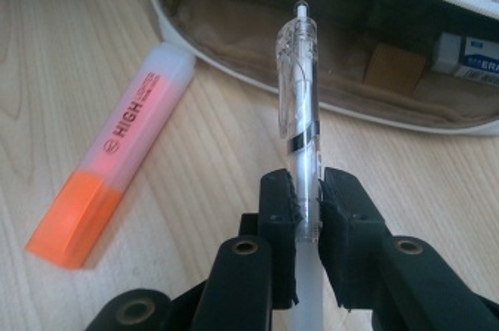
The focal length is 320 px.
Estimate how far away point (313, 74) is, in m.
0.10
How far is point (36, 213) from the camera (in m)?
0.15
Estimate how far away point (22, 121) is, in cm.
17.1
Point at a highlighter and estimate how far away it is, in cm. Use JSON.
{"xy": [70, 228], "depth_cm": 13.9}
